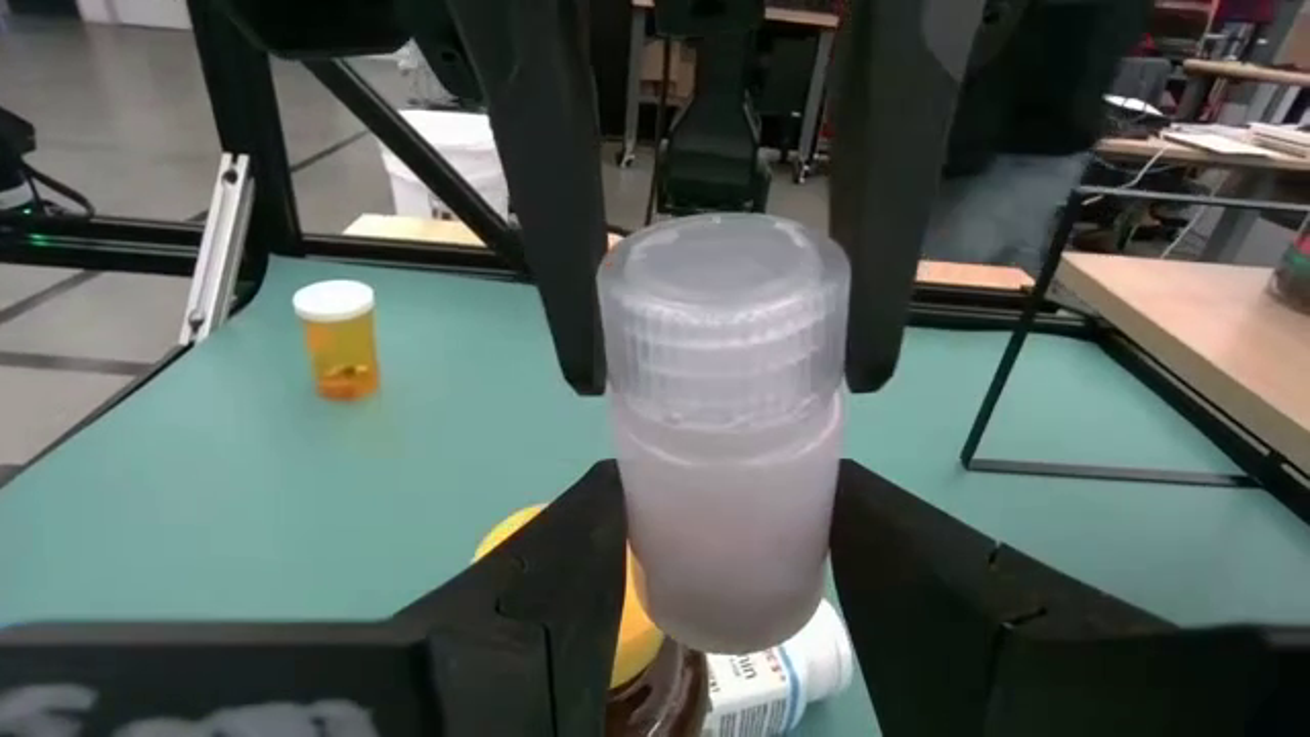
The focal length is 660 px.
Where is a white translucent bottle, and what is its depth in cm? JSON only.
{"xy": [727, 412], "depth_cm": 7.9}
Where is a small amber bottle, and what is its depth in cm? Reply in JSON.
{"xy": [338, 338], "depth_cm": 40.3}
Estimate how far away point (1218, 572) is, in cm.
36.1
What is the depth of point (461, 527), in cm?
33.8
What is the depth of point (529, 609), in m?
0.060
